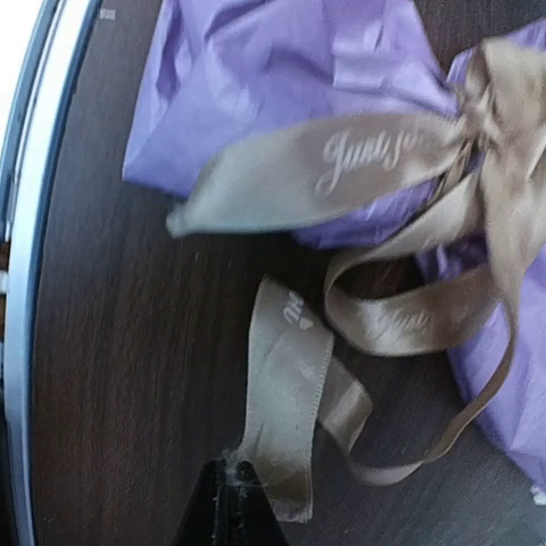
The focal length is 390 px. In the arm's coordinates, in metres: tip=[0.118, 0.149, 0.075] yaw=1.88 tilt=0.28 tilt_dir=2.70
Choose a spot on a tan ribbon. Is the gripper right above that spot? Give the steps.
Tan ribbon: pixel (309, 173)
Where the gripper would land: (196, 369)
Gap right in the image ~ 0.026 m
Gap up in the image ~ 0.077 m
Image right, in the arm's axes = (cos(yaw), sin(yaw)) = (cos(1.88), sin(1.88)) = (-0.304, 0.953)
Image up, in the arm's axes = (-sin(yaw), cos(yaw)) = (-0.953, -0.304)
Move = gap right * image right + gap up * image up = 0.026 * (-0.304, 0.953) + 0.077 * (-0.953, -0.304) = (-0.081, 0.001) m
Goal = tip + move = (0.118, 0.149) + (-0.081, 0.001) = (0.037, 0.150) m
Length of the move = sqrt((-0.081)**2 + 0.001**2) = 0.081 m
Lined up (within 0.02 m)? 0.081 >= 0.02, so no
